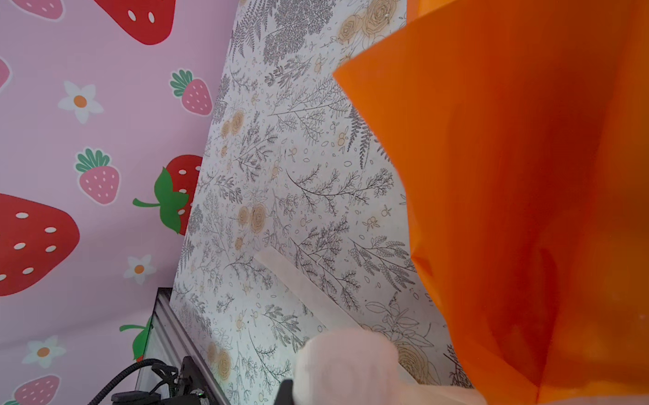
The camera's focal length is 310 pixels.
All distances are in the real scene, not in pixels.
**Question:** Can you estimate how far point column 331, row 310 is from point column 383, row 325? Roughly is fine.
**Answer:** The distance of point column 383, row 325 from point column 331, row 310 is about 6 cm.

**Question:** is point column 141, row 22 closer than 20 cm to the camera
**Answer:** No.

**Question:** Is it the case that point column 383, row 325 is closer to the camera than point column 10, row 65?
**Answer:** Yes.

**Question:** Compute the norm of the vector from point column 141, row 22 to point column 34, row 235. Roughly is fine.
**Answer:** The real-world distance between point column 141, row 22 and point column 34, row 235 is approximately 40 cm.

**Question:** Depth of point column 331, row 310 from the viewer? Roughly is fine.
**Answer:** Along the camera's viewing axis, point column 331, row 310 is 30 cm out.

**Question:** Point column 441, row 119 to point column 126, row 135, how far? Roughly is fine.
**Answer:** A string stretched from point column 441, row 119 to point column 126, row 135 would measure 63 cm.

